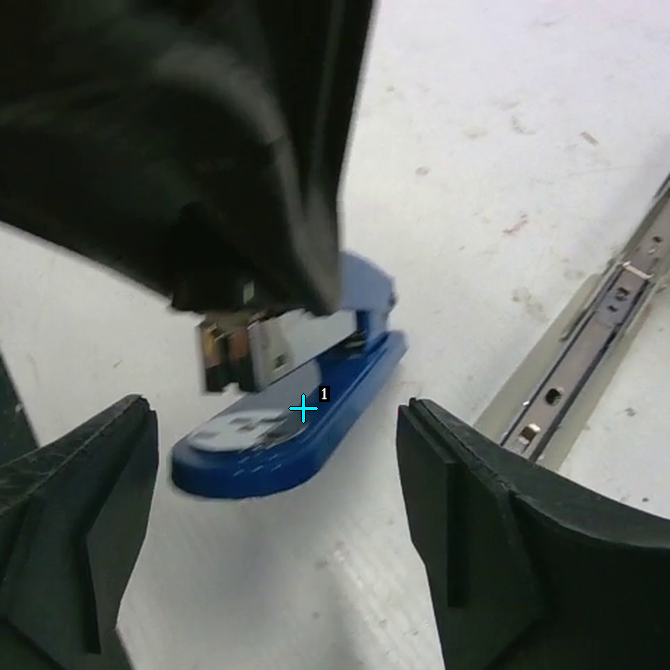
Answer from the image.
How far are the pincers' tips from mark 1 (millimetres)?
13 millimeters
